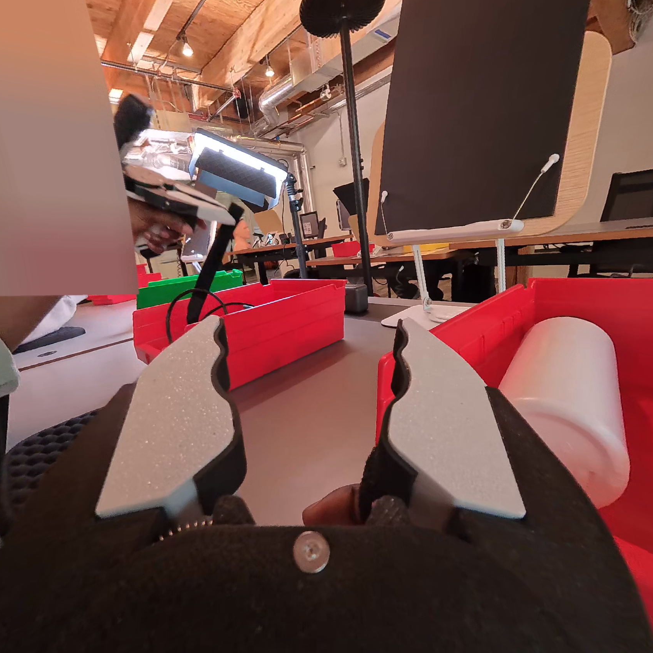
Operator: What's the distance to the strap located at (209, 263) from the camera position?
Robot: ~44.9 centimetres
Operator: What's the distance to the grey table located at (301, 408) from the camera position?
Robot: ~34.1 centimetres
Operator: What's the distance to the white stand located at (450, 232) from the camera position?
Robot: ~50.7 centimetres
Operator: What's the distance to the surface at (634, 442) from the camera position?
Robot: ~24.4 centimetres
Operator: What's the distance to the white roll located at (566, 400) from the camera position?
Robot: ~18.0 centimetres
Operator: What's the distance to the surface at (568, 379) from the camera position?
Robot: ~20.3 centimetres
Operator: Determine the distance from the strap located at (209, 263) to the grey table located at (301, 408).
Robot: ~25.6 centimetres
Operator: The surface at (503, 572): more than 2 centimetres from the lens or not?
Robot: yes
